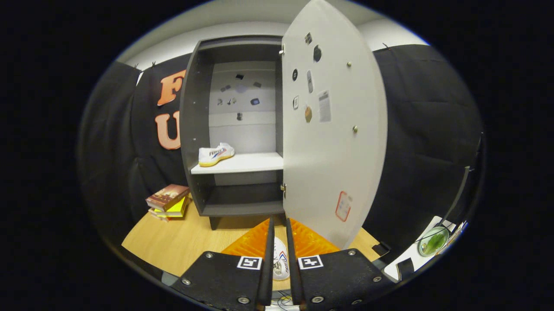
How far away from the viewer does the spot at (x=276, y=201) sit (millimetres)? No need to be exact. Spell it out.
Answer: five hundred thirty-seven millimetres
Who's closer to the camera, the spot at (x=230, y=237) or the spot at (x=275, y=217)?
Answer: the spot at (x=230, y=237)
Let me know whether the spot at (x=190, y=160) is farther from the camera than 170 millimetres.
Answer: yes
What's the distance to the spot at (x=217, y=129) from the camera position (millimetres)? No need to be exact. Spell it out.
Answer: six hundred thirty-five millimetres
